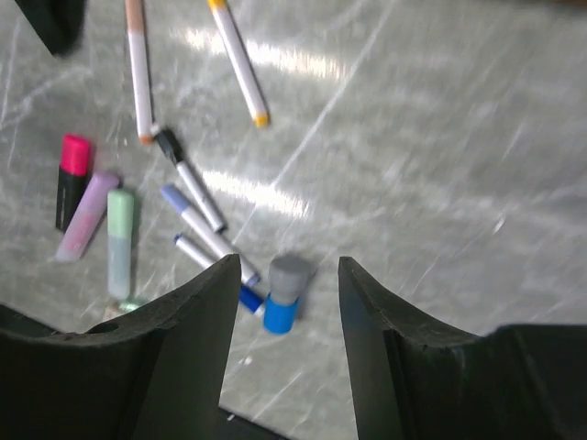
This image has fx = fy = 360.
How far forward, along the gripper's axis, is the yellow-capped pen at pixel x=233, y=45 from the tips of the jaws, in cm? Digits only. 19.9
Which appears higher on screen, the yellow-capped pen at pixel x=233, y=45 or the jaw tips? the yellow-capped pen at pixel x=233, y=45
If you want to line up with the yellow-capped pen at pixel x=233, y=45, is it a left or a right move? left
